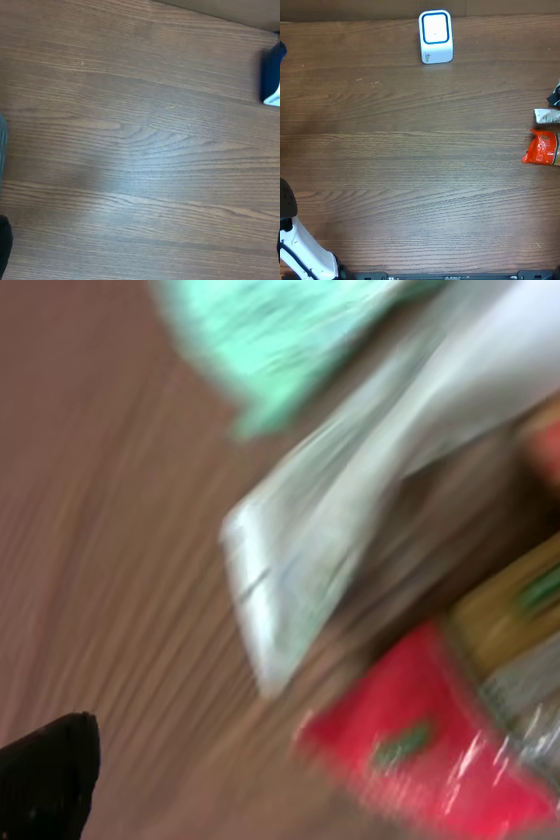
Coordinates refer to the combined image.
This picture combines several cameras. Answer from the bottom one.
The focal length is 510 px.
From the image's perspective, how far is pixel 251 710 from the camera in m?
0.237

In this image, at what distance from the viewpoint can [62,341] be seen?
0.222 m

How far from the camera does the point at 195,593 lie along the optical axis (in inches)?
9.09

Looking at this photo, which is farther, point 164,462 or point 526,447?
point 164,462

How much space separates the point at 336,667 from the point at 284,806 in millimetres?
84

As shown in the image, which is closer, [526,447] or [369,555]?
[526,447]

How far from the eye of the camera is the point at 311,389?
183 millimetres

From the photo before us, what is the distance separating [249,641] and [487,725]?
0.379 feet

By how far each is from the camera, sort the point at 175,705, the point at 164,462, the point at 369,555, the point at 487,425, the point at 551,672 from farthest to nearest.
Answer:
1. the point at 175,705
2. the point at 164,462
3. the point at 369,555
4. the point at 487,425
5. the point at 551,672

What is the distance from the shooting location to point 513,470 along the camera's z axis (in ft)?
0.529

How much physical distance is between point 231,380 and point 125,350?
0.162 ft

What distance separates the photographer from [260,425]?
0.195 meters

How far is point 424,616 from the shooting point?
0.188 metres

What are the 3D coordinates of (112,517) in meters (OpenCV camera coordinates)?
(-0.074, -0.019, 0.238)

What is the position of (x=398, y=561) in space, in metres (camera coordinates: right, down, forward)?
(0.045, 0.000, 0.186)

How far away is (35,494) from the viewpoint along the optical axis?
0.833 feet

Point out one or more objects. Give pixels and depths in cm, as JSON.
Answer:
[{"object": "red packet", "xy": [433, 745], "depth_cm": 14.9}, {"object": "white packet", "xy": [363, 514], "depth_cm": 18.5}]

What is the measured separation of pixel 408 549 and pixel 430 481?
0.027 meters
